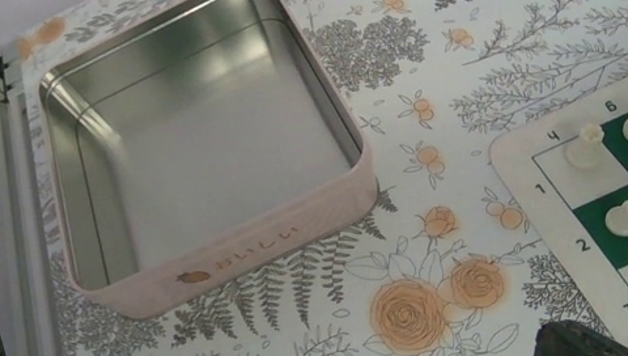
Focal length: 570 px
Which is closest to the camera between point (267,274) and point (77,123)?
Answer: point (267,274)
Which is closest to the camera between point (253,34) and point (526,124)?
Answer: point (526,124)
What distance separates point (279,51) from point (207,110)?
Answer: 69 mm
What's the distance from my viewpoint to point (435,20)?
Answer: 402 mm
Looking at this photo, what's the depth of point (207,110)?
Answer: 412 mm
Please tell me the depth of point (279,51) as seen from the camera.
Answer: 418 mm
